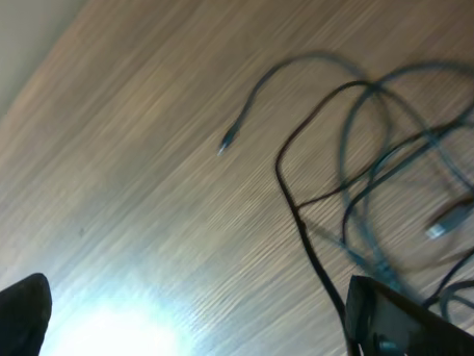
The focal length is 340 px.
Give the along-axis distance from the fingertip plane to the small plug at pixel (x=454, y=214).
approximately 14.9 cm
gripper has to go right for the small plug at pixel (x=454, y=214)? Write 1 for yes and 0 for no.
1
